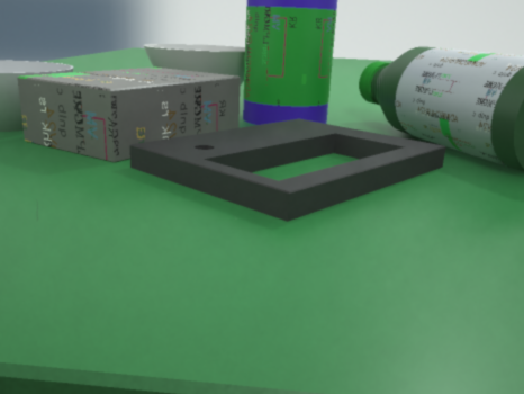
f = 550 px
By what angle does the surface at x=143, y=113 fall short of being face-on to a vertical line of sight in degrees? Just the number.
90
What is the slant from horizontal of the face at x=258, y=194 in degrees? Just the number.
90
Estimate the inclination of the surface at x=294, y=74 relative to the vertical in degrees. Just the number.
0
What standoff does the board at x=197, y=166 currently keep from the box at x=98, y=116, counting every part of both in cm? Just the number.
1.1
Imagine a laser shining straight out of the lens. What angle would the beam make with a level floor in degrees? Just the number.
17
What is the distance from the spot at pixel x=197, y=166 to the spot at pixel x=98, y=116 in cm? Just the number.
6.9
